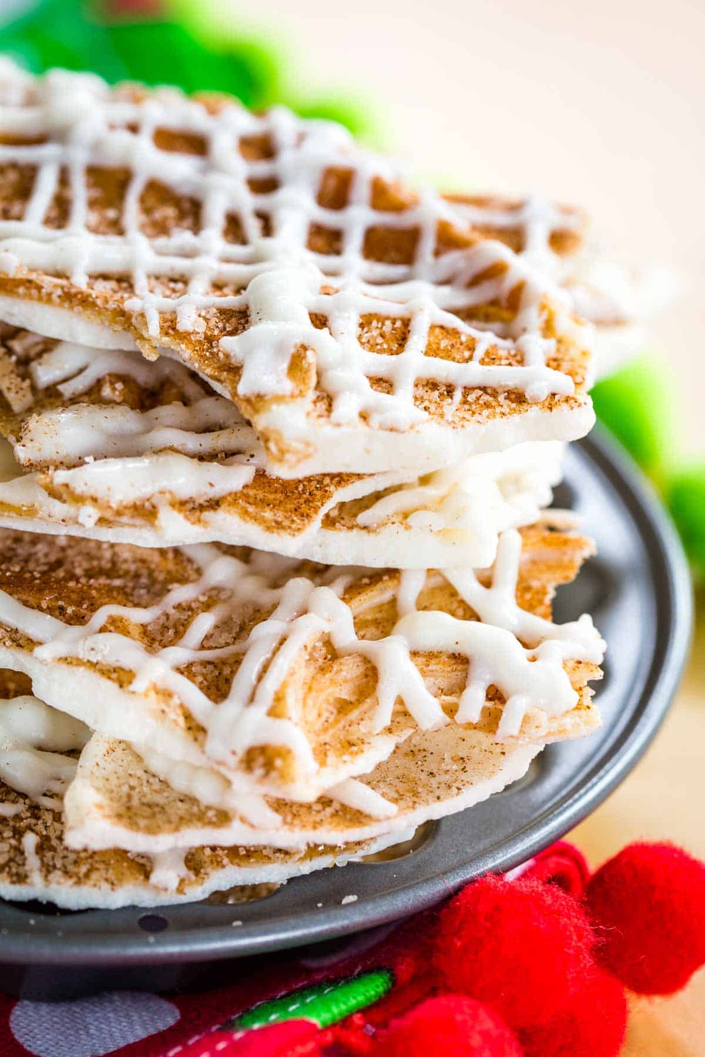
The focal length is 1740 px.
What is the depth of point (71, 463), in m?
0.23
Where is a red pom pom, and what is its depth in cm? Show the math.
Location: (515, 948)
Edge pixels: (439, 923), (587, 972)
Size in the image = sqrt((587 - 439)^2 + (972 - 923)^2) = 156 px
Physical size ≈ 2.0 cm
Depth = focal length * physical size / size in the image = 1740 * 2.0 / 156 = 22.3 cm
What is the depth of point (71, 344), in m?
0.25
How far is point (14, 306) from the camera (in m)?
0.24
